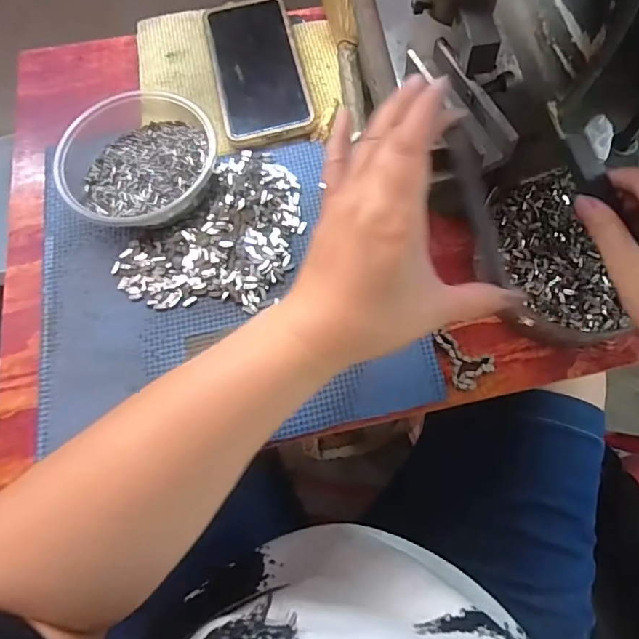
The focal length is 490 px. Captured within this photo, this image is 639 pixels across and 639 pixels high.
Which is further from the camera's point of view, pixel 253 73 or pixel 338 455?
pixel 338 455

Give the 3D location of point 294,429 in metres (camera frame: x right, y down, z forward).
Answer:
(-0.015, 0.072, 0.346)

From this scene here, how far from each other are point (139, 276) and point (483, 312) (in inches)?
10.14

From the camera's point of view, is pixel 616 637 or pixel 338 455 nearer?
pixel 616 637

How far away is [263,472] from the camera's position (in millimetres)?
609

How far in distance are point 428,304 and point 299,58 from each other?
0.299 meters

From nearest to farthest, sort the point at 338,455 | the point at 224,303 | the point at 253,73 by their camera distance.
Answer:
the point at 224,303 → the point at 253,73 → the point at 338,455

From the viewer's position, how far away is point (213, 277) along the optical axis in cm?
37.9

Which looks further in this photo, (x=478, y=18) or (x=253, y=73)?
(x=253, y=73)

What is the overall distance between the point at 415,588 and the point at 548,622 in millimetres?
166

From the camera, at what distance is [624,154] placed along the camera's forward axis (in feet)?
1.179

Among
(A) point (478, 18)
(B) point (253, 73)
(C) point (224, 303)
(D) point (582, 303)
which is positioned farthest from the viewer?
(B) point (253, 73)

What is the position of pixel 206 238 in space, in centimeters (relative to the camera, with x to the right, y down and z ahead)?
(-8.4, -6.3, 38.0)

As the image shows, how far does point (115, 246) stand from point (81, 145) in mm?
81

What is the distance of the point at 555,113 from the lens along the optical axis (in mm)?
321

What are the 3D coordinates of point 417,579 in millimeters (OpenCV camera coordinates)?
(64, 162, 326)

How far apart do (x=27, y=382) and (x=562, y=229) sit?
1.368 ft

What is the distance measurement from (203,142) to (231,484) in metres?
0.249

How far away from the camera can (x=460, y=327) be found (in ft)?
1.170

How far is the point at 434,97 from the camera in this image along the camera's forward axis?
22.6cm

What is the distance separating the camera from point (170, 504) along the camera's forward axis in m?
0.267

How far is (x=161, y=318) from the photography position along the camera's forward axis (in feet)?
1.250

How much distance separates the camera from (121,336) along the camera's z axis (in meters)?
0.380
